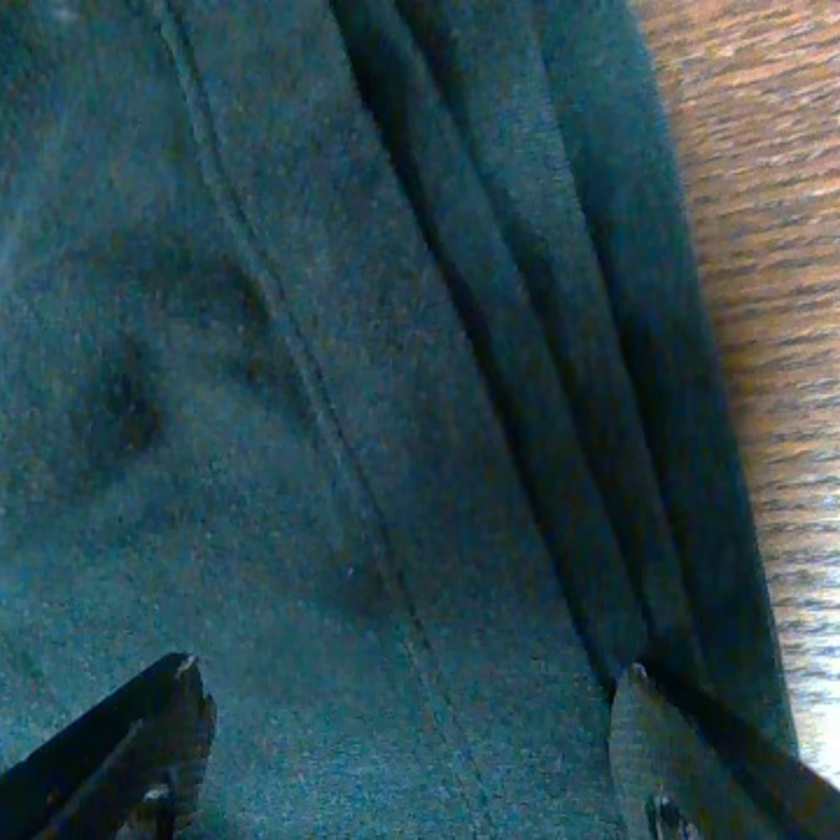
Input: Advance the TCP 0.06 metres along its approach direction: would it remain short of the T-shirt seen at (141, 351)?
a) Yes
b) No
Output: b
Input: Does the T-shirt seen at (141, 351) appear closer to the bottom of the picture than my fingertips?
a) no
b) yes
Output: a
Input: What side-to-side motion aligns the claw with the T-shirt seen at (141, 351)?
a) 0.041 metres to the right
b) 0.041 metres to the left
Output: b
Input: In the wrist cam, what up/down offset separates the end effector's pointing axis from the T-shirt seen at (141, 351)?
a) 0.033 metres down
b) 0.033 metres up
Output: b
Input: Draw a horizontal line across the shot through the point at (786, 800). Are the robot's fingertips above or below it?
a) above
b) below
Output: a
